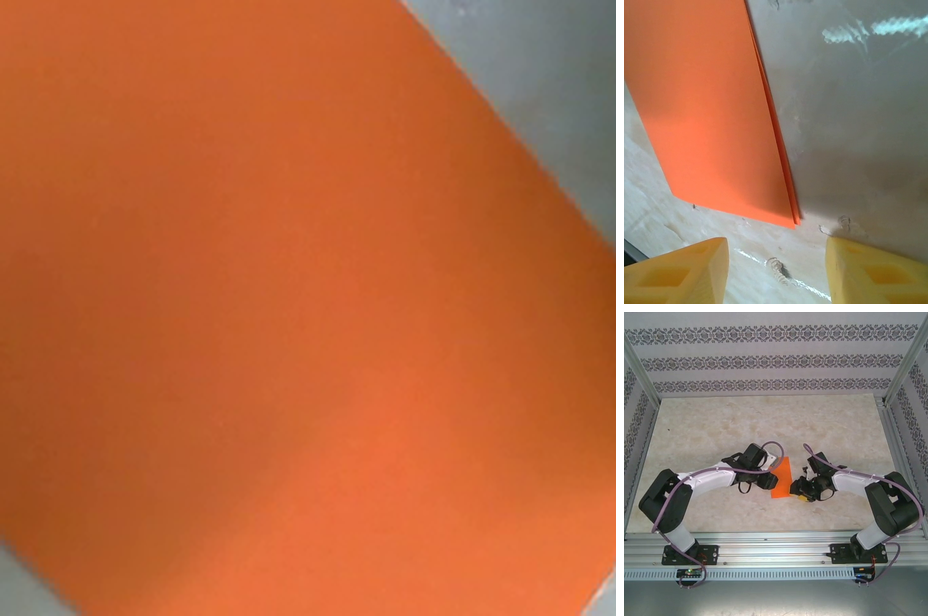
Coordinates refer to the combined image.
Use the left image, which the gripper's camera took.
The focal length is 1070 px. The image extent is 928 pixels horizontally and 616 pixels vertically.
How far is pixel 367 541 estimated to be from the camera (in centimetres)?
15.5

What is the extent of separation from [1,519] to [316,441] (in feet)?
0.147

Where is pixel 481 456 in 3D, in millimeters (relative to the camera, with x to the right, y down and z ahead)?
(26, 22, 162)

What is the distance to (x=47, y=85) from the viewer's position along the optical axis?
14.0 cm

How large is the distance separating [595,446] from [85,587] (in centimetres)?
8.1

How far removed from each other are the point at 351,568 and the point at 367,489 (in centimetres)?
1.1

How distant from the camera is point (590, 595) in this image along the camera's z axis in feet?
0.553

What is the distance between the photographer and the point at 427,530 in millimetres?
159

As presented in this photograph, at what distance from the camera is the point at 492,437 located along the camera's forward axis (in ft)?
0.536

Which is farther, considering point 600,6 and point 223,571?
point 600,6

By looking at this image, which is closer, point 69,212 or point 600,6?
point 69,212

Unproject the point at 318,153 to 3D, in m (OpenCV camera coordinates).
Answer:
(0.001, -0.022, 0.154)

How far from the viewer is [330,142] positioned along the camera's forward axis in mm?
155

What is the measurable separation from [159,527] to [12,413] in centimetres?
2.5

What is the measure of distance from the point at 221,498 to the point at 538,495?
0.050 m

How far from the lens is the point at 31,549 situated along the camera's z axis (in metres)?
0.137

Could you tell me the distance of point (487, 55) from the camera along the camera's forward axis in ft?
0.543

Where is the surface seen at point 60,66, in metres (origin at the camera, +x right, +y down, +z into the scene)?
(-0.033, -0.032, 0.141)

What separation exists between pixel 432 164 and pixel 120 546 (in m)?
0.072

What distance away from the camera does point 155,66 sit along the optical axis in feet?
0.478
